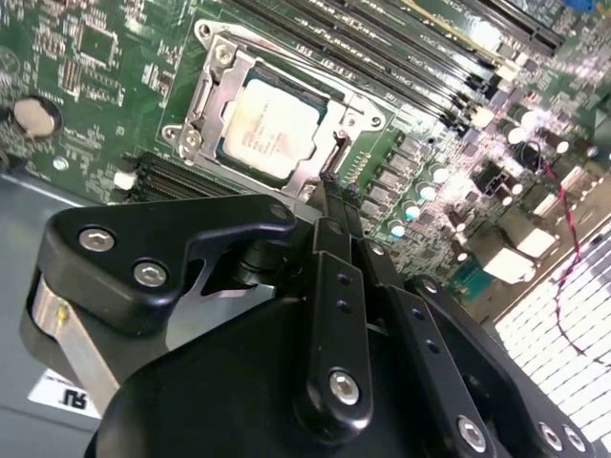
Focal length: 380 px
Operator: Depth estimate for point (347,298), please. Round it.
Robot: approximately 0.09 metres
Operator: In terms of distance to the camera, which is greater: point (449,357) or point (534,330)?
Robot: point (534,330)
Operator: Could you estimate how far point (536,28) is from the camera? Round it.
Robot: approximately 0.16 metres
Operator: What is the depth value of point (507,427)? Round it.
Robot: approximately 0.08 metres
